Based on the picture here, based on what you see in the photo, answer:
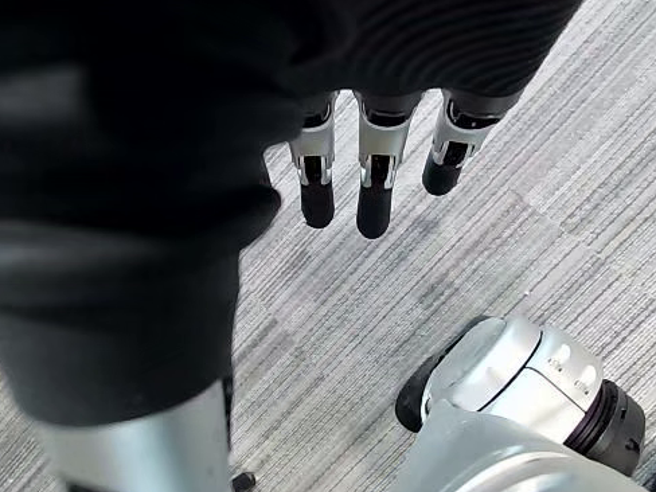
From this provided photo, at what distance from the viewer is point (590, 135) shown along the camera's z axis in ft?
1.58

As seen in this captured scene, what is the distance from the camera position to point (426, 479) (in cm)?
18.1

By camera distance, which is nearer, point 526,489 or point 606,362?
point 526,489

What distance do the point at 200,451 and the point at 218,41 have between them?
0.06 metres

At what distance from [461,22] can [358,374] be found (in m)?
0.51

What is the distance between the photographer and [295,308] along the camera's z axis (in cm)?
57.1

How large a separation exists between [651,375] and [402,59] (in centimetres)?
52.7

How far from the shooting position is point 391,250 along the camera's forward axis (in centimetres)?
53.9

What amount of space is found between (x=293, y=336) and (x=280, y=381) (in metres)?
0.06

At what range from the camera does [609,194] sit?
0.47 m

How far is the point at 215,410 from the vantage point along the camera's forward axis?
0.210 feet

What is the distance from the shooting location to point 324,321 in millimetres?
555

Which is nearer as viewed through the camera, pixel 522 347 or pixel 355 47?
pixel 355 47

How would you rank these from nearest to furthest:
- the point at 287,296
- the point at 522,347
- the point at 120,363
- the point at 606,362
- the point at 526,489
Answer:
the point at 120,363 < the point at 526,489 < the point at 522,347 < the point at 606,362 < the point at 287,296

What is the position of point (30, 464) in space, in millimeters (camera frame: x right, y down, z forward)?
(-491, 361, 682)

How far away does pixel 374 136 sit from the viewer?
5.57 inches

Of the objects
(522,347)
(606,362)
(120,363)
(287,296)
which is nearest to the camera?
(120,363)

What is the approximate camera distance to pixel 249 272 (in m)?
0.60

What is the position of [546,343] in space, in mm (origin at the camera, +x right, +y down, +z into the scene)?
(138, 62, 250)

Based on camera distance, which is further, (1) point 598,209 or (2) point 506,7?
(1) point 598,209

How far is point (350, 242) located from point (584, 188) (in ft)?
0.98

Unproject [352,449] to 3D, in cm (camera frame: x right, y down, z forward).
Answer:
(3.2, 26.1, 51.8)

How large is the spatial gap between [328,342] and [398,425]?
0.14m
